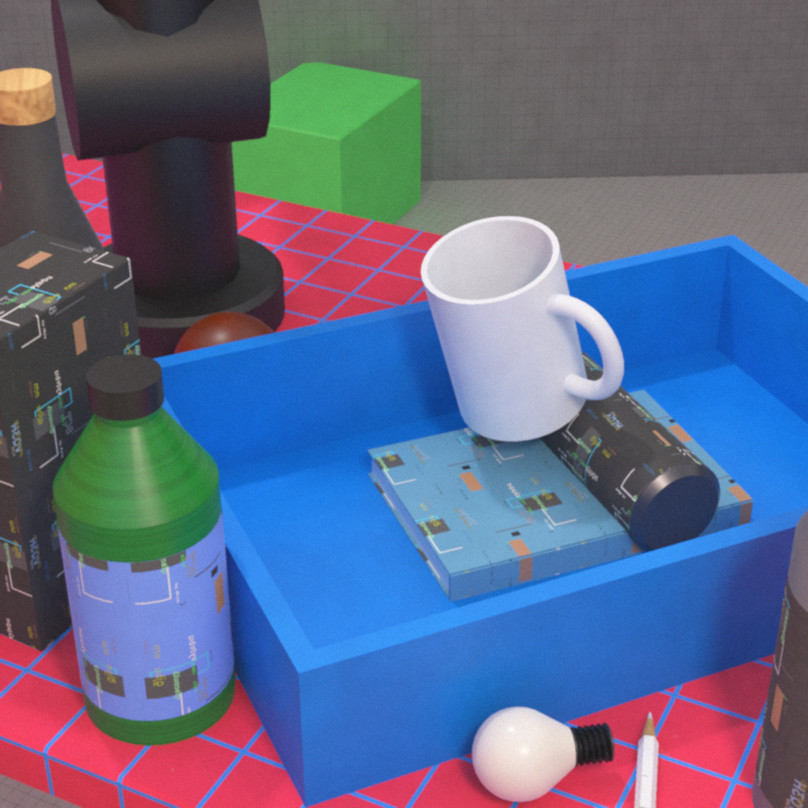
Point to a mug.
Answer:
[515,333]

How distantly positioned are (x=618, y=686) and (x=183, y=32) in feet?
1.436

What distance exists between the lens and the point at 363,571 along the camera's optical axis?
0.779 m

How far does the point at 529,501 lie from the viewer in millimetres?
801

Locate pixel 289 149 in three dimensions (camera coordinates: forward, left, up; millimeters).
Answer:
(2896, 214, 476)

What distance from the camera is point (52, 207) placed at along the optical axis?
0.748m

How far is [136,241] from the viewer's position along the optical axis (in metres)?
0.939

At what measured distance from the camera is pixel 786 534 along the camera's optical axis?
69.0cm

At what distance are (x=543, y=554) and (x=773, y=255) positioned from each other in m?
2.375

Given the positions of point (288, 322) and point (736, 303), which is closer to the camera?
point (736, 303)

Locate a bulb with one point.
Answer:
(534, 751)

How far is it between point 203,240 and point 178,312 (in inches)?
1.83

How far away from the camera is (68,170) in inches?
47.62

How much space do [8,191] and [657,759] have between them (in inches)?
15.82

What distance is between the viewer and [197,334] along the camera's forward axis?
0.864m

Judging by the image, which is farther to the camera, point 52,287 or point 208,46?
point 208,46

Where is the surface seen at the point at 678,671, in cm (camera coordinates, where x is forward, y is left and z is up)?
(70.7, -12.5, -12.2)

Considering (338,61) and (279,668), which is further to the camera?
(338,61)

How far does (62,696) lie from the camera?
70.7 centimetres
